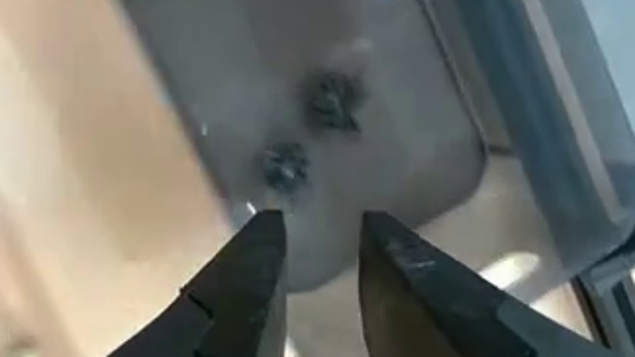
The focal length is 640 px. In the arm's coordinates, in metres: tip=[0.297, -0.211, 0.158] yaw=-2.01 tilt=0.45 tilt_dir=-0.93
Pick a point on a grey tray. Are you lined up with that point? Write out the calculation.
Grey tray: pixel (300, 85)
Going straight down, the gripper lands at: (215, 195)
Offset right in the image ≈ 0.036 m
Offset up in the image ≈ 0.047 m
Image right, in the arm's axes = (cos(yaw), sin(yaw)) = (cos(-2.01), sin(-2.01)) = (-0.425, -0.905)
Image up, in the arm's axes = (-sin(yaw), cos(yaw)) = (0.905, -0.425)
Move = offset right × image right + offset up × image up = 0.036 × (-0.425, -0.905) + 0.047 × (0.905, -0.425) = (0.027, -0.053) m
Goal = tip + move = (0.297, -0.211) + (0.027, -0.053) = (0.324, -0.264) m
Length of the move = √(0.027² + (-0.053)²) = 0.059 m
Lined up (within 0.02 m)? 0.059 ≥ 0.02, so no
